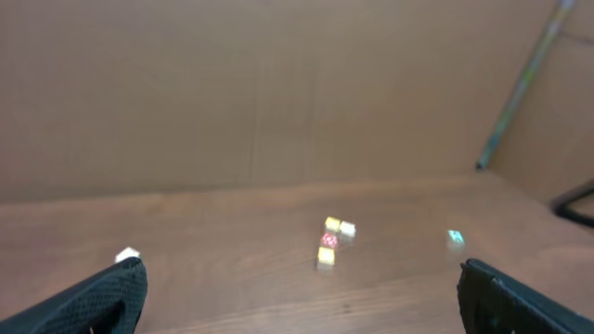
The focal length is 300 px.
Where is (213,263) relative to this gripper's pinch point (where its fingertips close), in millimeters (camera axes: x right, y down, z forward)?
(-163, 153, 488)

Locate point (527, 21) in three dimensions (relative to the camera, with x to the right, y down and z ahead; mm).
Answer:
(638, -404, 827)

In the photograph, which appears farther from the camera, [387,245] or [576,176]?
[576,176]

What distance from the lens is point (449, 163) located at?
1.019 m

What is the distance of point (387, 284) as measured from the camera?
1.938 feet

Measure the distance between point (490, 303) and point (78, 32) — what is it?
72.0 cm

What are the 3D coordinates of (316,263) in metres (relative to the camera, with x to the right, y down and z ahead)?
(0.039, 0.197, 0.615)

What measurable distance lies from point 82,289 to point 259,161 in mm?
733

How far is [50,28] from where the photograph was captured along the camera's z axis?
540 mm

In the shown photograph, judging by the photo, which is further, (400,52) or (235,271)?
(400,52)

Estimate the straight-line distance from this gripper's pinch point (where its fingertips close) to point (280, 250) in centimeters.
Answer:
56.0

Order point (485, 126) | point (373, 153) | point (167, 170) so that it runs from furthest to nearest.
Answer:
point (485, 126) → point (373, 153) → point (167, 170)

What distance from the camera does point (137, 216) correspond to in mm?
669

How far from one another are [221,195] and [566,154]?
1000 mm

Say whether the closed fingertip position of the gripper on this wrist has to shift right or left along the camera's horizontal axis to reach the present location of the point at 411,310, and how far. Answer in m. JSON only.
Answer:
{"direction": "right", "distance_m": 0.209}

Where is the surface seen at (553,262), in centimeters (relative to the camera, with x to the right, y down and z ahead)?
(60.7, 22.4, 70.8)

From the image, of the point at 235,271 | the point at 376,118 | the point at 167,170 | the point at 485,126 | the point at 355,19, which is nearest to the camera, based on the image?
the point at 235,271

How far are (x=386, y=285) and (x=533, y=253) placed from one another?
417mm

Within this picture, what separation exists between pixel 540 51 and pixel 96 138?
1217mm

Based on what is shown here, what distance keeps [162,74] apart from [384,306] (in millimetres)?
636

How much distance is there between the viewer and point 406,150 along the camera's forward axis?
933mm

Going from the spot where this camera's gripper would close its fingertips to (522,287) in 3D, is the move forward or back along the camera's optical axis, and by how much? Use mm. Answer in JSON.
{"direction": "back", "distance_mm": 22}

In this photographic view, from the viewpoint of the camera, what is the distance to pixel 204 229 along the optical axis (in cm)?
66.1

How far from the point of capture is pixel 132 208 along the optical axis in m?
0.688

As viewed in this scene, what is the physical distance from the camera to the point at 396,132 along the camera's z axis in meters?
0.886

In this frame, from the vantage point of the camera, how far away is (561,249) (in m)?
0.753
